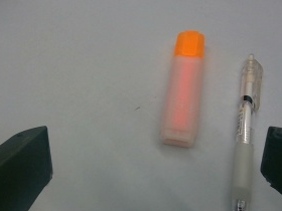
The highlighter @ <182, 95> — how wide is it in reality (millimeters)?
About 25 mm.

